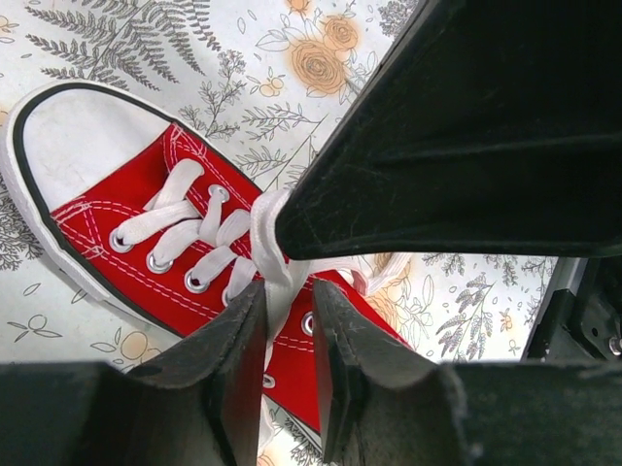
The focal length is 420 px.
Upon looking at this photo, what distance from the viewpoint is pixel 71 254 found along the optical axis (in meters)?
0.157

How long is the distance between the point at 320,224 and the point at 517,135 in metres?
0.048

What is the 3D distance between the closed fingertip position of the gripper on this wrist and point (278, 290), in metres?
0.021

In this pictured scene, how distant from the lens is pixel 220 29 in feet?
0.868

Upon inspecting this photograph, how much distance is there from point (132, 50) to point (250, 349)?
21.1 cm

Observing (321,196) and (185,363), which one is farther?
(321,196)

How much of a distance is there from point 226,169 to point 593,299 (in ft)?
0.959

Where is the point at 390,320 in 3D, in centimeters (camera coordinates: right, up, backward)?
(4.7, -5.3, -25.1)

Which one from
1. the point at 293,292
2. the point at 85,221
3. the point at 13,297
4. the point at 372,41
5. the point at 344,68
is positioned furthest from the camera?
the point at 372,41

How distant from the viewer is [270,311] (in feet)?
0.436

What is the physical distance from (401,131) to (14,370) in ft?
0.270

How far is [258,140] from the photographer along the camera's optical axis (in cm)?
25.1

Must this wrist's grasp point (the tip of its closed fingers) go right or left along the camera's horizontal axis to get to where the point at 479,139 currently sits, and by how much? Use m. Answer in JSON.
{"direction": "right", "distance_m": 0.043}

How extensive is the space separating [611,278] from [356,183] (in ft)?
1.097

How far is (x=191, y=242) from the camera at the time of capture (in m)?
0.159

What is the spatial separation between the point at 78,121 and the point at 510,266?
0.947 ft

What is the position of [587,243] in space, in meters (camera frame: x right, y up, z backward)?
(0.057, -0.002, -0.088)

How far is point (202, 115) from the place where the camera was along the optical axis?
0.789ft

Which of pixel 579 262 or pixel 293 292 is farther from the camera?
pixel 579 262

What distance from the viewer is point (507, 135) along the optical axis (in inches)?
3.48

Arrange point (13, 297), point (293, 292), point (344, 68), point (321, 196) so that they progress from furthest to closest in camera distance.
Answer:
point (344, 68) > point (13, 297) > point (293, 292) > point (321, 196)

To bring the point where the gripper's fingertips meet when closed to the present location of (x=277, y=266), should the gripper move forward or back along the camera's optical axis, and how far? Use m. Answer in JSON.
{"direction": "back", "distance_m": 0.028}

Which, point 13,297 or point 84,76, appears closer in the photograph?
point 13,297

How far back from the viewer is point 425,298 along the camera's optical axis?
0.877 feet

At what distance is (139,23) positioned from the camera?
24.1 cm

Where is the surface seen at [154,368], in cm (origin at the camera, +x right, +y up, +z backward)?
(-2.7, -2.3, -7.0)

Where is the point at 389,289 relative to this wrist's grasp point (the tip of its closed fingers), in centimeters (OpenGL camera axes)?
(5.5, -1.5, -10.9)
